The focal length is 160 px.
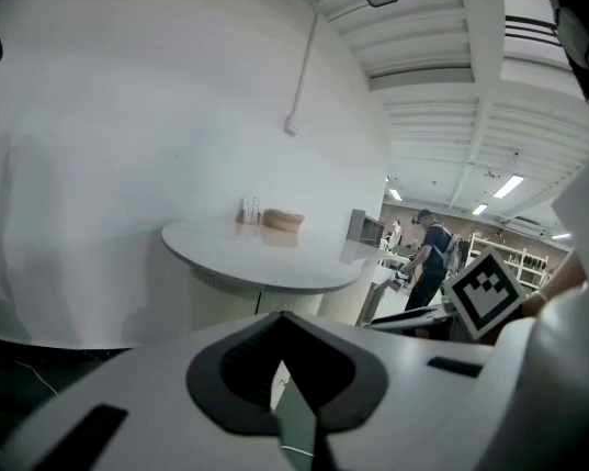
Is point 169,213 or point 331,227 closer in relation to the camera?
point 169,213

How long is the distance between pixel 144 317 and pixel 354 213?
5.546 feet

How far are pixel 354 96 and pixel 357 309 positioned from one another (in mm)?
1710

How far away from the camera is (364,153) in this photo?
58.88 inches

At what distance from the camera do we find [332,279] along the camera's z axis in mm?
276

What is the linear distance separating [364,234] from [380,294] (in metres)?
0.765

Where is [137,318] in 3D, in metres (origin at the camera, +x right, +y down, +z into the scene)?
(-0.648, 0.358, 0.475)

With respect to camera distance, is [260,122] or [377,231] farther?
[377,231]

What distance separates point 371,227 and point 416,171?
277.4 centimetres

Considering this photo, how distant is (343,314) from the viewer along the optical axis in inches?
36.35

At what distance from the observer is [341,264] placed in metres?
0.401

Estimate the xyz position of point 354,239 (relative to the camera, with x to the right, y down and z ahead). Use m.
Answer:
(0.569, 0.042, 1.531)

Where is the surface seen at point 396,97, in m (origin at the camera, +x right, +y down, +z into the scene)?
(1.271, -1.652, 1.502)

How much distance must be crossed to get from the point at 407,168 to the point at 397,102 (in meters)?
2.055

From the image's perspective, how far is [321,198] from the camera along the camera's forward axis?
1.150 metres

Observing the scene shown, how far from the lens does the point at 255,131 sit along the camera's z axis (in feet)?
2.225

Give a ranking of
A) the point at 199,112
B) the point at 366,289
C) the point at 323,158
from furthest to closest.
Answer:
the point at 323,158 → the point at 366,289 → the point at 199,112

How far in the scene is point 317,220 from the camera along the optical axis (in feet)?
3.854

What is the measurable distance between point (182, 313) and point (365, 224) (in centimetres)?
164.7

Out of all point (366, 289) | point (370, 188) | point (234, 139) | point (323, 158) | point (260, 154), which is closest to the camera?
point (234, 139)

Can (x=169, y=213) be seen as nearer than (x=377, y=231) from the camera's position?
Yes

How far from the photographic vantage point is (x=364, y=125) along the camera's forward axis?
1402 mm

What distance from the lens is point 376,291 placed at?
5.891 ft
